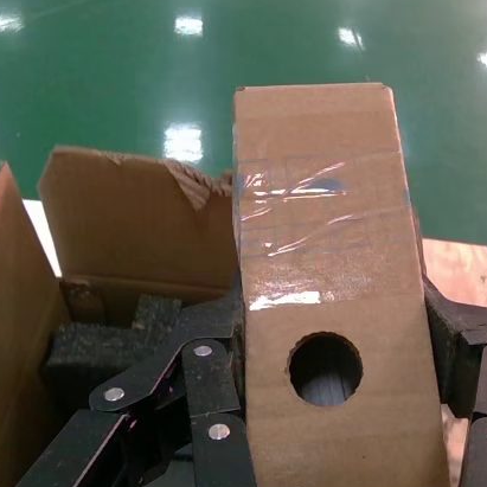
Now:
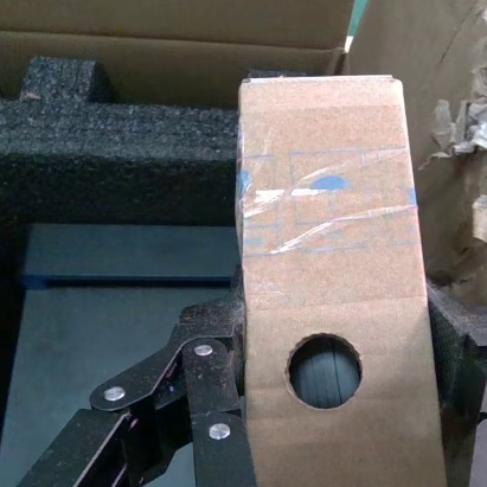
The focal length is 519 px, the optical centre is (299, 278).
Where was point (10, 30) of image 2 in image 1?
[128, 279]
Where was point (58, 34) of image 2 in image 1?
[159, 283]
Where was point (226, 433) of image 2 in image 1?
on the gripper
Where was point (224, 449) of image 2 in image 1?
on the gripper
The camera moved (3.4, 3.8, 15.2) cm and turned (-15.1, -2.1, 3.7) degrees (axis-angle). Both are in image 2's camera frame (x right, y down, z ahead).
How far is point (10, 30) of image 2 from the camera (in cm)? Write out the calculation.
In image 1: (128, 279)
Lens distortion: small
Without the rotation = (128, 279) rotated by (15.1, 2.1, -3.7) degrees = (140, 151)
Parallax in x = 140 - 10 = 130 px
Pixels from centre = 140 - 299 = -159 px
Depth = (focal length * move right - pixels from centre * move ahead) / parallax = (519 * 3.4 - (-159) * 15.2) / 130 = (1764.6 - (-2416.8)) / 130 = 4181.4 / 130 = 32.2 cm
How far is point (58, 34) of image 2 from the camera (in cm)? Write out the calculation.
In image 1: (159, 283)
Lens distortion: small
Without the rotation = (159, 283) rotated by (15.1, 2.1, -3.7) degrees = (171, 153)
Parallax in y = 153 - 34 = 119 px
Pixels from centre = 153 - 278 = -125 px
Depth = (focal length * move down - pixels from centre * move ahead) / parallax = (519 * 3.8 - (-125) * 15.2) / 119 = (1972.2 - (-1900)) / 119 = 3872.2 / 119 = 32.5 cm
